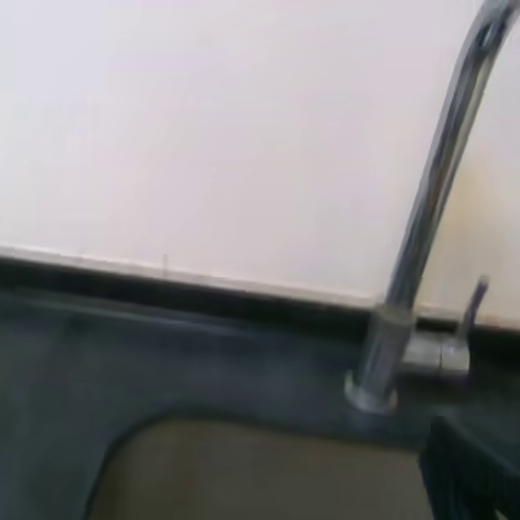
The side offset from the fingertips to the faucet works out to 17 centimeters right.
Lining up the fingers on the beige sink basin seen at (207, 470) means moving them 0 centimeters right and 24 centimeters down.
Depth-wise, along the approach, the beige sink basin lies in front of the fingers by 17 centimeters.
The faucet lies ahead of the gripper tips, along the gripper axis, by 25 centimeters.
